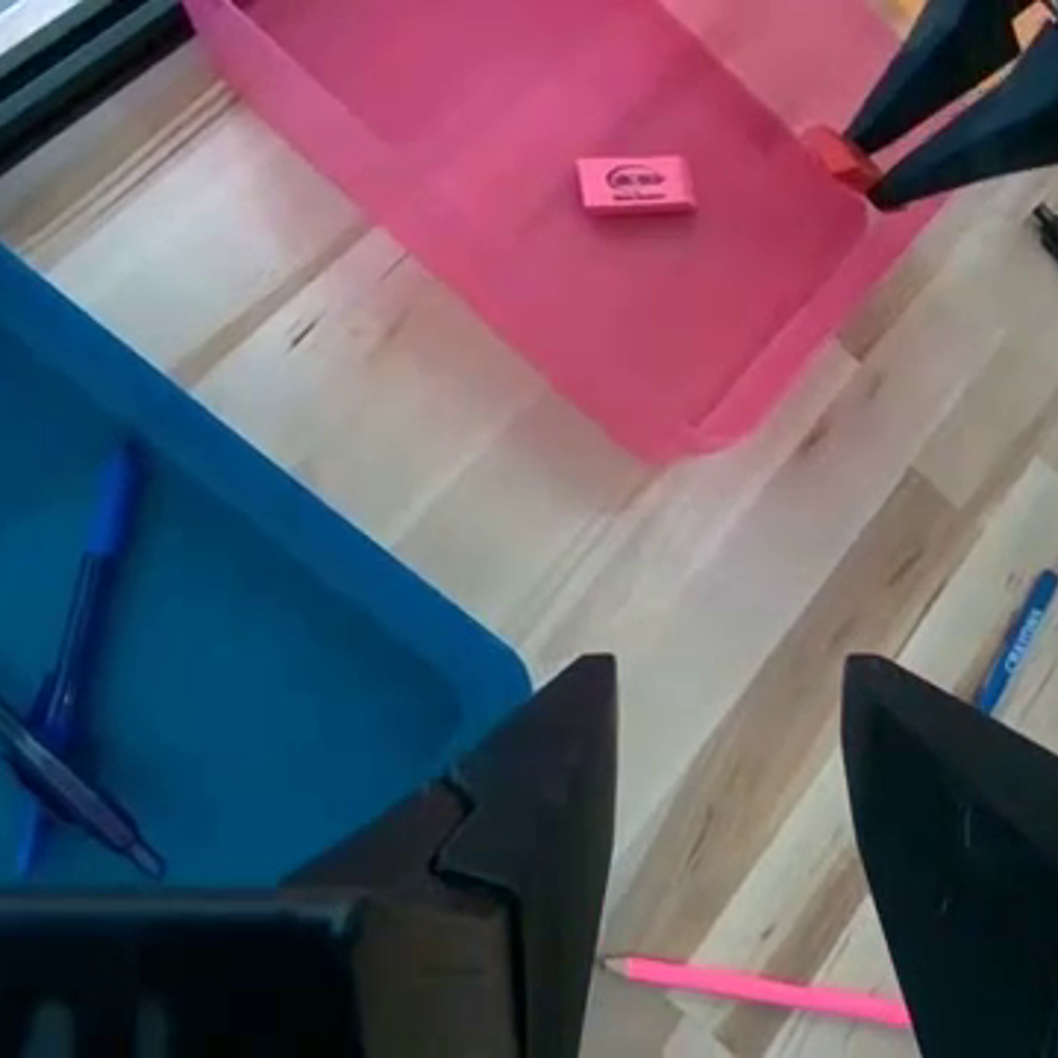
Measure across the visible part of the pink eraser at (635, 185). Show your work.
Real size: about 4.6 cm
Edge pixels: (580, 185), (689, 185)
Size in pixels = 689 - 580 = 109 px
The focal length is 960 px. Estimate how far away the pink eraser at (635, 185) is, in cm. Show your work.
Depth = focal length * real size / size in pixels = 960 * 4.6 / 109 = 40.5 cm
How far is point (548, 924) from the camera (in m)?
0.068
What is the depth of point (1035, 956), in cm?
6.4
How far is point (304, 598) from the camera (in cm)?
32.7
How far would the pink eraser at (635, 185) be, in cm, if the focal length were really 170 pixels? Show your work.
Depth = focal length * real size / size in pixels = 170 * 4.6 / 109 = 7.2 cm
